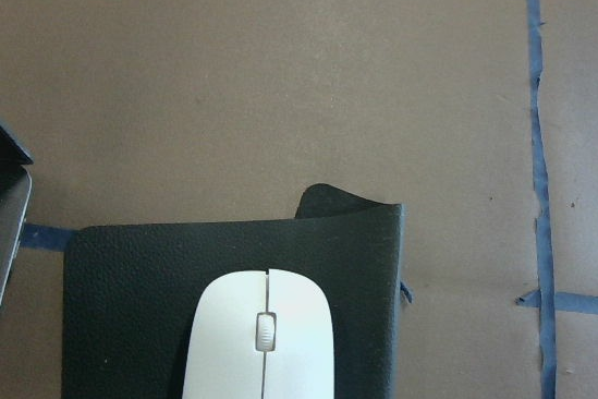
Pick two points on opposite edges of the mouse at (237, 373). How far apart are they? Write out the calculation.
Real size ≈ 5.6 cm
Opposite edges: (185, 373), (333, 373)
Apparent size = 333 - 185 = 148 px
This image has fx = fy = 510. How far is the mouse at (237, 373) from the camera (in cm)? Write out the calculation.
Distance = focal length * real size / apparent size = 510 * 5.6 / 148 = 19.3 cm
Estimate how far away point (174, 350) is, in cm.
20.8
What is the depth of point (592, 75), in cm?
33.3
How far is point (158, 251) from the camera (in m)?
0.22
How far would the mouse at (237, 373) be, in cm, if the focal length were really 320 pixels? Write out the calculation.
Distance = focal length * real size / apparent size = 320 * 5.6 / 148 = 12.1 cm
